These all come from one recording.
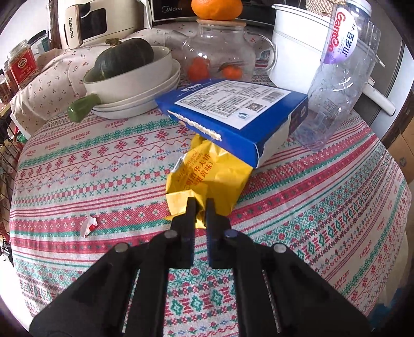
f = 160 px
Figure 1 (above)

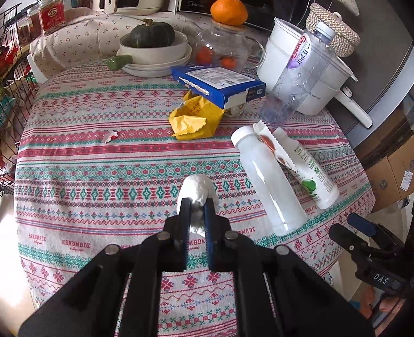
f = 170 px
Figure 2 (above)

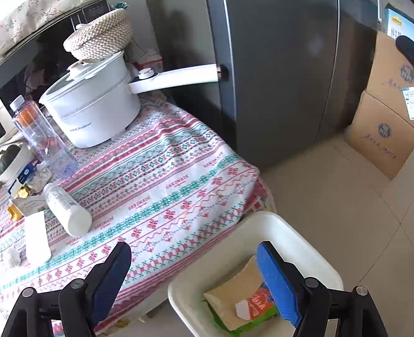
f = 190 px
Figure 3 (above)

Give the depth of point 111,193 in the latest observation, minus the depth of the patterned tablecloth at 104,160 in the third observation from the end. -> 5.4 in
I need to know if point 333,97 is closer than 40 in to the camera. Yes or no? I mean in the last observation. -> Yes
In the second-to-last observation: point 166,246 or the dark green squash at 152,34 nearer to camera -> Point 166,246
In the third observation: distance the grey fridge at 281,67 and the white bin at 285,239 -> 15.2 in
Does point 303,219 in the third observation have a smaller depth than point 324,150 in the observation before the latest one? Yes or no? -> No
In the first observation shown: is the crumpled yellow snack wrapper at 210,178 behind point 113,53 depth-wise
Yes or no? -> No
